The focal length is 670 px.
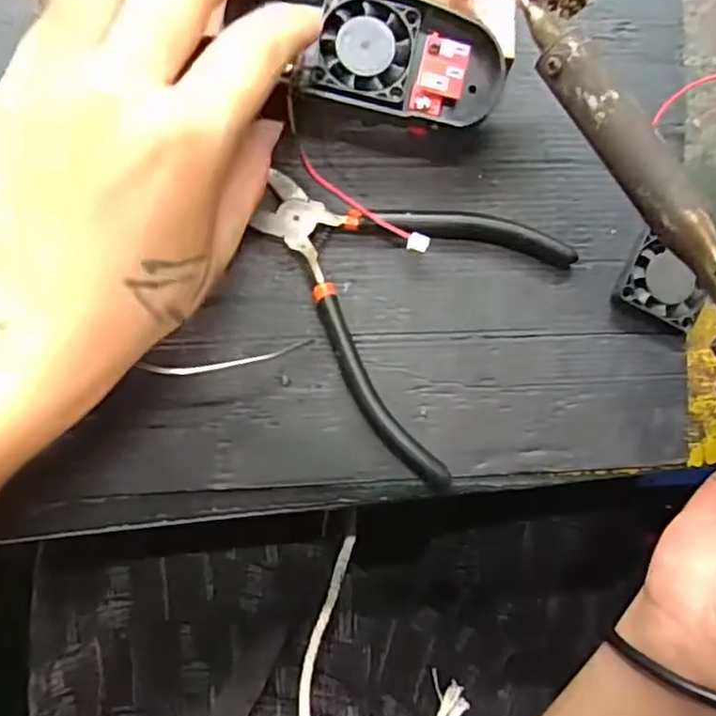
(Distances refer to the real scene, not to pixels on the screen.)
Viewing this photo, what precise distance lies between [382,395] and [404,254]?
67mm

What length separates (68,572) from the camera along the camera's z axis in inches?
17.91

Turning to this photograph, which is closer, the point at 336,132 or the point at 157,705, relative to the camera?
the point at 336,132

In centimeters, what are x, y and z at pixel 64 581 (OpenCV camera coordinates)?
(-19.4, 15.0, 45.4)

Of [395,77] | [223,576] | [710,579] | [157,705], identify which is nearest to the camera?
[710,579]

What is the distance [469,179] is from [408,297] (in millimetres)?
64

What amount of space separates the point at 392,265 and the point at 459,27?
0.340 ft

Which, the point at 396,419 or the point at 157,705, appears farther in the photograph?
the point at 157,705

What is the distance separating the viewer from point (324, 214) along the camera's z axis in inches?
12.21

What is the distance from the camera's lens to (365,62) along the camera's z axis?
29.1cm

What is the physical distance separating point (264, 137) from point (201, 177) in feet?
0.207

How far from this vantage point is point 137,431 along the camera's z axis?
1.026ft

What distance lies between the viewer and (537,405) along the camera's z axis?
308mm

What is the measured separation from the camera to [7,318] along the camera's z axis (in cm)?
22.7

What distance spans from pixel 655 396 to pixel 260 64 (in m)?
0.221

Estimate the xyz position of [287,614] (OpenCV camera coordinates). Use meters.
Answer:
(-0.045, 0.167, 0.429)

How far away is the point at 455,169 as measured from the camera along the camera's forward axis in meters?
0.324

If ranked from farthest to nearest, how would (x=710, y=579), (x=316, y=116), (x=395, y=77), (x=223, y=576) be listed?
(x=223, y=576) > (x=316, y=116) > (x=395, y=77) > (x=710, y=579)

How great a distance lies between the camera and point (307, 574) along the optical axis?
0.448 m

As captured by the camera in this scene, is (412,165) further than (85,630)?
No

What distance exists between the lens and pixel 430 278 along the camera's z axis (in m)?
0.318

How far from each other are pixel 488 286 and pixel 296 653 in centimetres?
25.8

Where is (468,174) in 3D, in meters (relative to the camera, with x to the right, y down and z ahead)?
(0.053, -0.087, 0.324)
